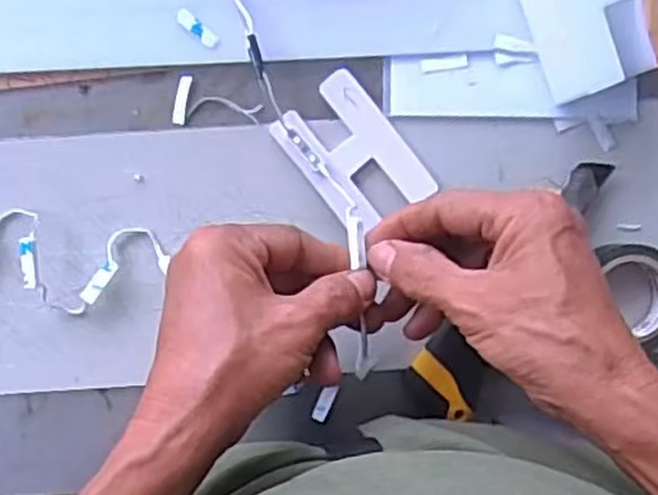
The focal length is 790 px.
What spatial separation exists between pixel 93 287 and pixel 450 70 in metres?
0.22

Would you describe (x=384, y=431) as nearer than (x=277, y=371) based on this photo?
No

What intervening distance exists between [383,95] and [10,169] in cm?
20.4

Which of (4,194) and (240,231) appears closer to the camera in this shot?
(240,231)

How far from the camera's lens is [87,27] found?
424mm

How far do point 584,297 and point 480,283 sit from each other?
0.04 meters

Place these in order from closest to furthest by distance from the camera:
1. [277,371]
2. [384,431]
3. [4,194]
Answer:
1. [277,371]
2. [384,431]
3. [4,194]

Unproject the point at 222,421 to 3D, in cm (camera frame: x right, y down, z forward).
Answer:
(-4.4, 7.2, 31.8)

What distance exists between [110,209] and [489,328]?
213 millimetres

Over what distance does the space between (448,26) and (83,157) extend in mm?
207

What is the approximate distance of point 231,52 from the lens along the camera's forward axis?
0.43 meters

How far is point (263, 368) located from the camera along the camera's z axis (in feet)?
1.07

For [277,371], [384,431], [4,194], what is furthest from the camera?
[4,194]

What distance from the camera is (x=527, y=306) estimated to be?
33.2 cm

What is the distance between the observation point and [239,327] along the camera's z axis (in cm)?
32.6

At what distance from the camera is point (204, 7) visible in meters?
0.43

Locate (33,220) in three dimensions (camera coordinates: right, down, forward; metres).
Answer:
(-0.156, -0.014, 0.412)

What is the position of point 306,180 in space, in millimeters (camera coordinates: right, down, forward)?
(-13, -35, 430)

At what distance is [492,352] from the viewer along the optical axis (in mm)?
340

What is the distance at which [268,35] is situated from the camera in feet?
1.40

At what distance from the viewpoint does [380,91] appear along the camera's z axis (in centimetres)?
43.7

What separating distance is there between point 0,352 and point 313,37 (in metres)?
0.24
